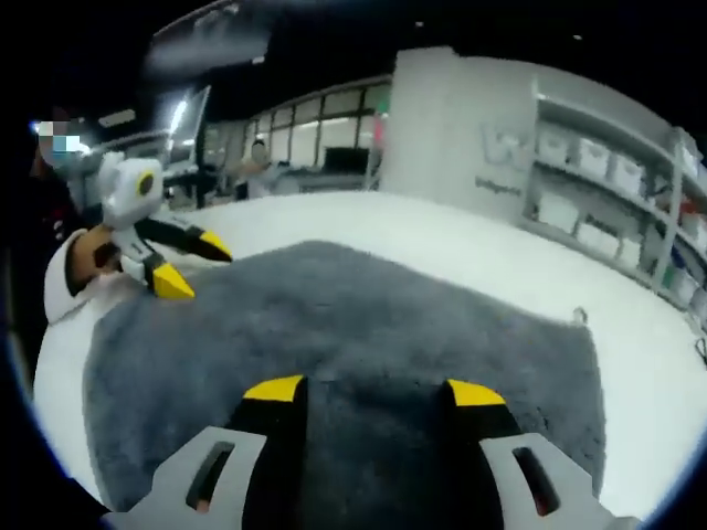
Q: Let me know whether the point at x=486, y=124 is farther from the camera than 1 metre. Answer in JSON.
A: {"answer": true}
Q: How far would I have to move to get from the point at x=508, y=242 to the point at x=288, y=377 in a straight line? Measure in m. Answer in JSON.
A: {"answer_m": 0.568}
Q: Tell me the distance from the viewpoint to the point at x=525, y=359. Measure in m. Answer in JSON.
A: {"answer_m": 0.123}
Q: Guess how far the point at x=502, y=182 is from the lens. Measure in m. Answer in JSON.
A: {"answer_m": 2.027}
Q: Depth estimate for the point at x=508, y=242, please. Measure in m. Answer in JSON.
A: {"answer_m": 0.502}
Q: What's the spatial distance between the point at x=263, y=346 and the point at x=502, y=182? Measure in m. Answer in JSON.
A: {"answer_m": 2.595}
Q: In this image, is the point at x=288, y=377 over 0.2 metres away from the camera? Answer in JSON.
A: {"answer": false}
Q: How far does the point at x=261, y=324 lie from the point of view of this shot? Measure in m. Answer in JSON.
A: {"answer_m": 0.140}
